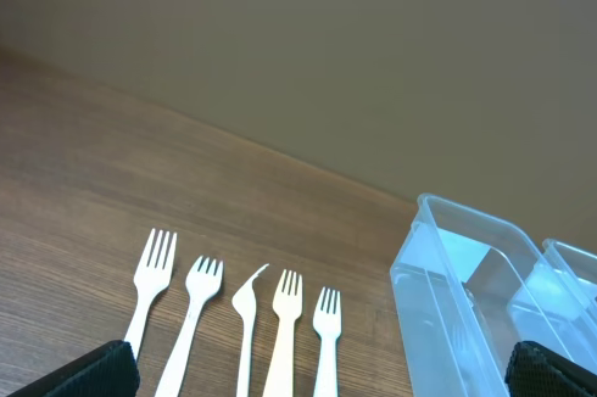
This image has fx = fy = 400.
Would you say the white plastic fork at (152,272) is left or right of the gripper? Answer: The answer is left.
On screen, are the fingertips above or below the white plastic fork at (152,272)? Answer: In the picture, the fingertips are below the white plastic fork at (152,272).
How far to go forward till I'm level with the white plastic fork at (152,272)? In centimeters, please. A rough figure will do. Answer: 20 centimeters ahead.
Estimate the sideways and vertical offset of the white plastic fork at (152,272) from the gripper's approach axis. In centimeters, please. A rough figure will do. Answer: The gripper should go 14 centimeters to the left and 11 centimeters down.
